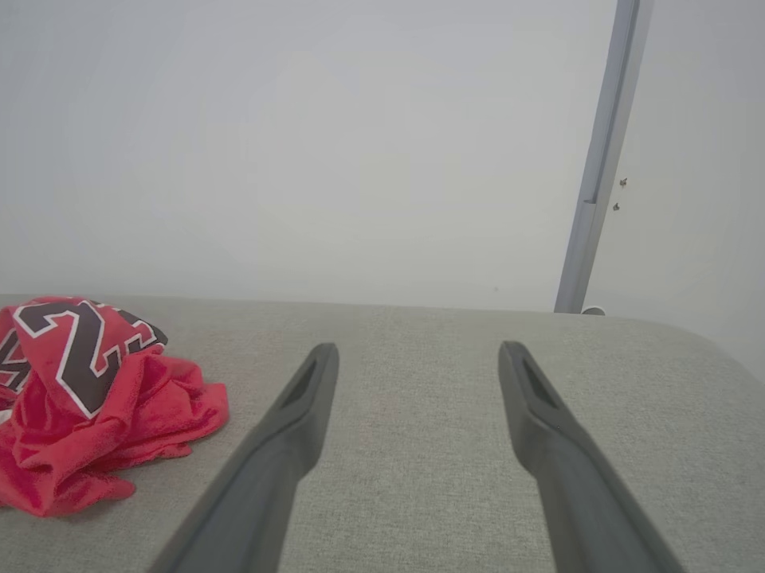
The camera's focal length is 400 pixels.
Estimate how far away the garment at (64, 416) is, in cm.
23.8
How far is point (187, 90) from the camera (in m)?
0.53
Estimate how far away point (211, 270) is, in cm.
63.4
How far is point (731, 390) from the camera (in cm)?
35.0
